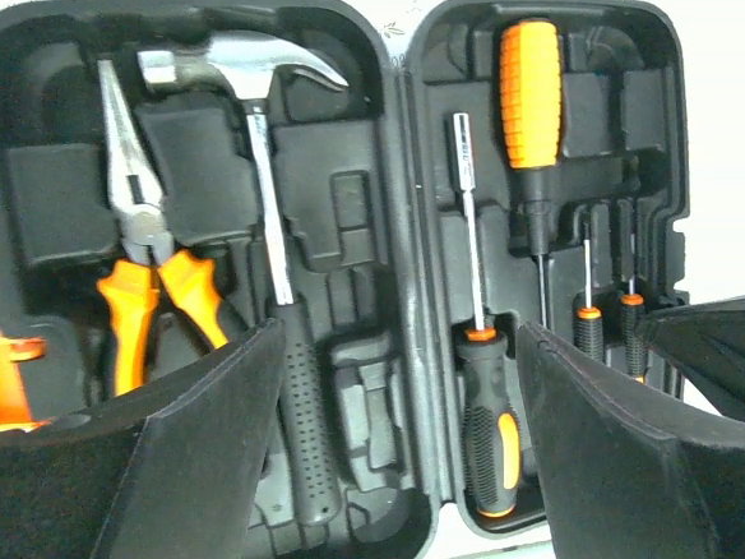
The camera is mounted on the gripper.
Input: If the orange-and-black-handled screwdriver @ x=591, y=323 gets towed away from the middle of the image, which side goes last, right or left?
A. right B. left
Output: B. left
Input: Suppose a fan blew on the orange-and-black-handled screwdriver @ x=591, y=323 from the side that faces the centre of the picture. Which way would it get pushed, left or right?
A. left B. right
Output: B. right
